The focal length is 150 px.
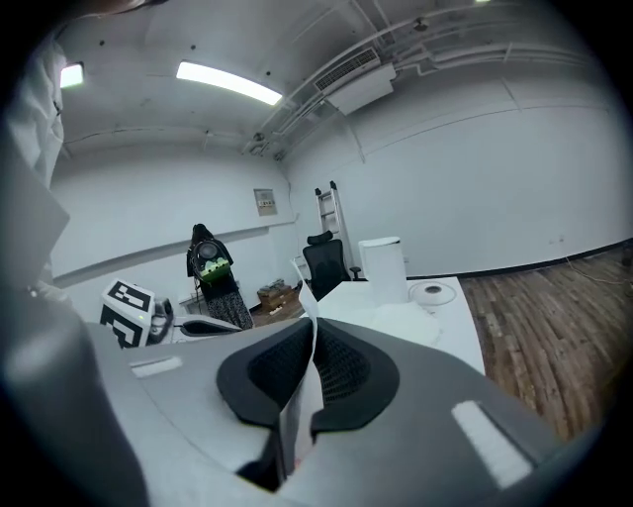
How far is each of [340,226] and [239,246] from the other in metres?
1.67

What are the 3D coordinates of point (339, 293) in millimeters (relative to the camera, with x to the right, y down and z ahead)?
(114, 224, 705)

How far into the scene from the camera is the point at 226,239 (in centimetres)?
213.5

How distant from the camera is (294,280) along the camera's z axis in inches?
116.06

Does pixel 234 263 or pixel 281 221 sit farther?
pixel 281 221

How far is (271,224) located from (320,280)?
1577 millimetres

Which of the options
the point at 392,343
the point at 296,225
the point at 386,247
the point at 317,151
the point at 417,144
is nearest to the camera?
the point at 392,343

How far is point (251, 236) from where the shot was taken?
244.5 cm

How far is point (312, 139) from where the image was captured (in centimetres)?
240.3

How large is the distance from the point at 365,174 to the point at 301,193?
1314 mm

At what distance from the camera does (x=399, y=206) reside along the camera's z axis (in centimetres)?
184.8

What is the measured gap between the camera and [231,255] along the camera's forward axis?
2.18 meters

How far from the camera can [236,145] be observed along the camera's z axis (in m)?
2.16

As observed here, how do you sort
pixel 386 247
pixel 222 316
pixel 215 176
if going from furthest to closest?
1. pixel 215 176
2. pixel 222 316
3. pixel 386 247

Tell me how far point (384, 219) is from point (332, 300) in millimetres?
1769

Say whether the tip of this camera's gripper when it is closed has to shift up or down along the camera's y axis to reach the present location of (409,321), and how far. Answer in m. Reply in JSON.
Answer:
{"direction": "down", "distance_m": 0.149}

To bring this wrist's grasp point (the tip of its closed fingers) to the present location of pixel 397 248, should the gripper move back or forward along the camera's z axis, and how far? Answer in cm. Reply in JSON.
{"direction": "forward", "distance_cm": 32.5}

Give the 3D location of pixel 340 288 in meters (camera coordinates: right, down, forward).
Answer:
(0.127, 0.214, 0.758)

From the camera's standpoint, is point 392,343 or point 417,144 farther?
point 417,144

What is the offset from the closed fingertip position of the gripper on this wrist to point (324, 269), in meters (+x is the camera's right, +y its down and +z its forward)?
(0.105, 0.203, 1.596)

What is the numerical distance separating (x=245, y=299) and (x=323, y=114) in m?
3.40

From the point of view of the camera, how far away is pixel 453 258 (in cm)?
152.2

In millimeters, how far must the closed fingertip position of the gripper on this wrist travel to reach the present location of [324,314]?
491

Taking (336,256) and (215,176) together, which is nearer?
(336,256)

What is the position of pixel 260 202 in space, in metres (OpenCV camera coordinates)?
(-1.013, -0.820, 2.562)

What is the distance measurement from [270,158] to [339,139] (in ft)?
4.84

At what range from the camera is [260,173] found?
8.470 feet
